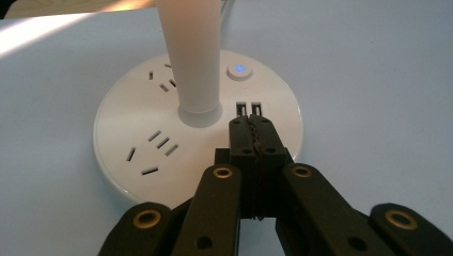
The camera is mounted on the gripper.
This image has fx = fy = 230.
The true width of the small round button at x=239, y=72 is 15 millimetres.
